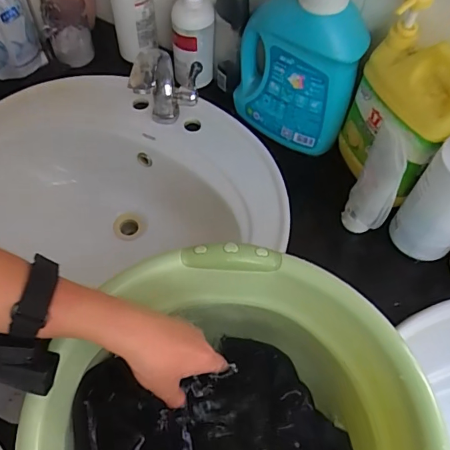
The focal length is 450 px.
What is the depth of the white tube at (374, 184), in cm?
57.7
